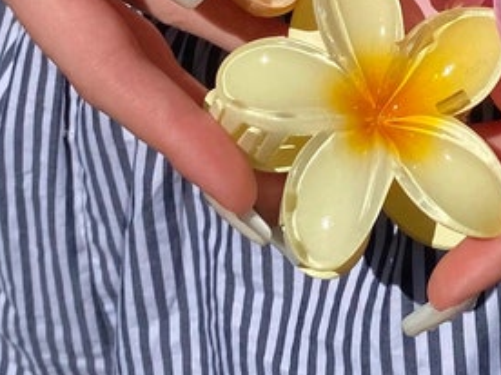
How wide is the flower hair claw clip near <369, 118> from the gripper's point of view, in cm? 7.9
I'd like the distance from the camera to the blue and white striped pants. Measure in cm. 54.7
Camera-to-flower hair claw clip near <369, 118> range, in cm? 51.0
